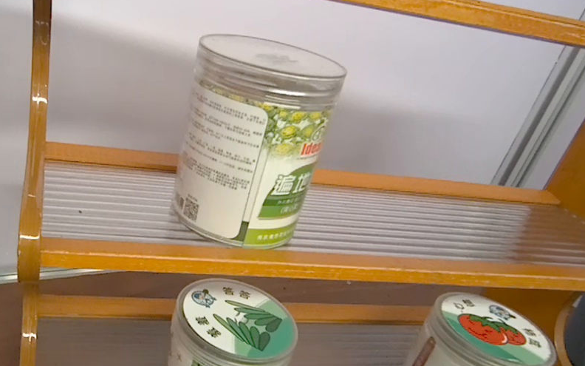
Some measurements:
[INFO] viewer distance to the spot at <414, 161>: 743 millimeters
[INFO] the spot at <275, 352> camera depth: 310 millimeters
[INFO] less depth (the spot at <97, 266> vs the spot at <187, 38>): The spot at <97, 266>
